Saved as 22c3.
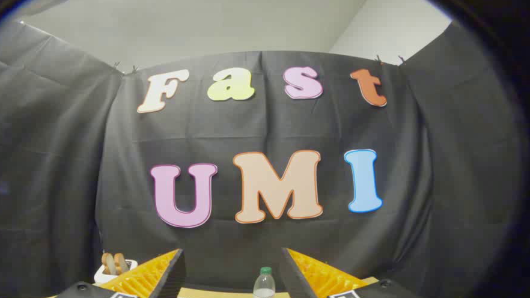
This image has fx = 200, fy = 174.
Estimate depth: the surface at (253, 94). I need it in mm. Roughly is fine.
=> approx. 924 mm
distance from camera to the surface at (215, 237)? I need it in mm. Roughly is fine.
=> approx. 690 mm
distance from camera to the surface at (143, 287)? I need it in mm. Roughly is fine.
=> approx. 61 mm
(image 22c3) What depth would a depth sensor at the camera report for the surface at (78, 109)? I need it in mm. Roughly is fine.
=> approx. 681 mm
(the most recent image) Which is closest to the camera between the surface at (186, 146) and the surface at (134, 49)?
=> the surface at (186, 146)
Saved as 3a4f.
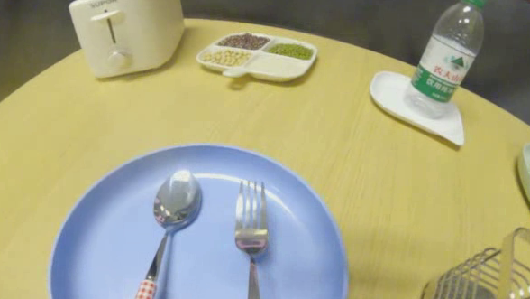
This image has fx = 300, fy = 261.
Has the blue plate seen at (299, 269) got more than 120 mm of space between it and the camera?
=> yep
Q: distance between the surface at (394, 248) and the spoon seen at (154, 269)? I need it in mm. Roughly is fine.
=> approx. 192 mm
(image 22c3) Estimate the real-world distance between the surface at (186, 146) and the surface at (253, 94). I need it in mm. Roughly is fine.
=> approx. 421 mm
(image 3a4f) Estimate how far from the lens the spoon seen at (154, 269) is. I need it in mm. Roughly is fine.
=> approx. 170 mm
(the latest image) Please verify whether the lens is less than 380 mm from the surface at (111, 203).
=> yep
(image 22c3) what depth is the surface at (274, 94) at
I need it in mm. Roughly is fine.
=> approx. 916 mm
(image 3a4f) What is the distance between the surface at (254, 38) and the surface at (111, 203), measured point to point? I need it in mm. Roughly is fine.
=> approx. 398 mm
